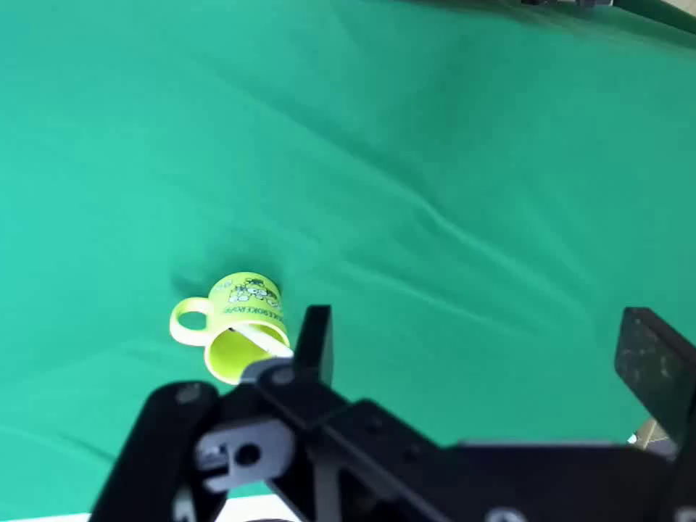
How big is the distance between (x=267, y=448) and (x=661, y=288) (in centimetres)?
82.9

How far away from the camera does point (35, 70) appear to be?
18.86 inches

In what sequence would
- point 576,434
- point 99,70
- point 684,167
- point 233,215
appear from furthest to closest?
point 576,434 > point 684,167 > point 233,215 > point 99,70

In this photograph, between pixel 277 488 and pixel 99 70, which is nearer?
pixel 277 488

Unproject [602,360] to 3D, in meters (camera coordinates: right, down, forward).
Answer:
(0.411, 0.161, 0.838)

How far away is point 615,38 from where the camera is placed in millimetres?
577

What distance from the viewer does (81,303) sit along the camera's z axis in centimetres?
59.9

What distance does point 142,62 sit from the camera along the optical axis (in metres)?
0.492

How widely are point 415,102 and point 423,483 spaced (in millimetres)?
526

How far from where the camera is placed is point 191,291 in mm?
619

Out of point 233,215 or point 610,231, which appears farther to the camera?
point 610,231

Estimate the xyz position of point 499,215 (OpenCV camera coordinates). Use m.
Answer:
(0.189, -0.057, 0.653)

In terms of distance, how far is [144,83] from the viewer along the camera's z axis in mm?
500

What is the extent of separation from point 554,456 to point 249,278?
0.539 meters

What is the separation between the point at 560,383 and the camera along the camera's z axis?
2.769ft

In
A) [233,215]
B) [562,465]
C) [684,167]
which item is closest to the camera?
[562,465]

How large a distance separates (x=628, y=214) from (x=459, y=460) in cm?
72.0

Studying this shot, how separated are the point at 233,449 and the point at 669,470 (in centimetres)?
8.1

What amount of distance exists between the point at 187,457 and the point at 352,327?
1.970ft

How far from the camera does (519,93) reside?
57.9 centimetres

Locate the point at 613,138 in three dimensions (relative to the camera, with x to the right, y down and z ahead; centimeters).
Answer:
(32.4, -15.0, 63.2)

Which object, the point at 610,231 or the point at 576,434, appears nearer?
the point at 610,231

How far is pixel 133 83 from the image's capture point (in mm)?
499
